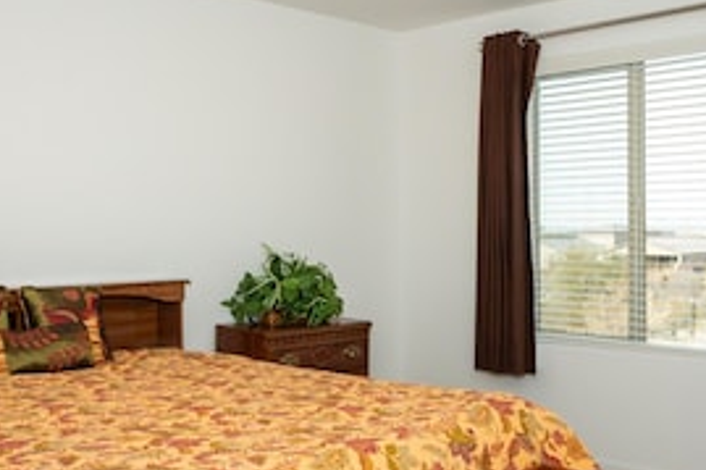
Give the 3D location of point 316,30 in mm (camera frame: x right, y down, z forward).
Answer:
(-208, -1159, 5148)

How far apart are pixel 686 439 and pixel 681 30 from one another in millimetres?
1982

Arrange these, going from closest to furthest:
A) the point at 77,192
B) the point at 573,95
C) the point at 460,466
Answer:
the point at 460,466
the point at 77,192
the point at 573,95

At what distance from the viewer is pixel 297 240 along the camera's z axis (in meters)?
5.07

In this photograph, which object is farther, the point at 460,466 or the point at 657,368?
the point at 657,368

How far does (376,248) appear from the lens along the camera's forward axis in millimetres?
5535

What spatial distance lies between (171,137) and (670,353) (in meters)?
2.66

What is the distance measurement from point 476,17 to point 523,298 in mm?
1627

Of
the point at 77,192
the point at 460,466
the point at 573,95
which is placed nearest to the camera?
the point at 460,466

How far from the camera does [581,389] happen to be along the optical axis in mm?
4815

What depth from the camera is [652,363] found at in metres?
4.55

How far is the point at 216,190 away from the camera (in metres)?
4.67

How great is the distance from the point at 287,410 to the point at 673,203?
8.72ft

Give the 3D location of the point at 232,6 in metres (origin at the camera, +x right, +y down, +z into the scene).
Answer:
(-0.63, -1.18, 4.72)

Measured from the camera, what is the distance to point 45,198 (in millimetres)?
3989

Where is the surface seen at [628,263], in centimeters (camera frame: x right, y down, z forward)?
(141, 15, 470)

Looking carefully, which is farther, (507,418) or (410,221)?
(410,221)

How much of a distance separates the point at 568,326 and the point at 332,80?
1.91 metres

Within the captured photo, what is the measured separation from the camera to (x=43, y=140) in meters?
3.98

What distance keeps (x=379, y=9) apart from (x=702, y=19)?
1682 millimetres

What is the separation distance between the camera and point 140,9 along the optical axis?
4.33 meters

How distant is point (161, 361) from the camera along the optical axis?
145 inches

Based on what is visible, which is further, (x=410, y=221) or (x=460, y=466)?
(x=410, y=221)
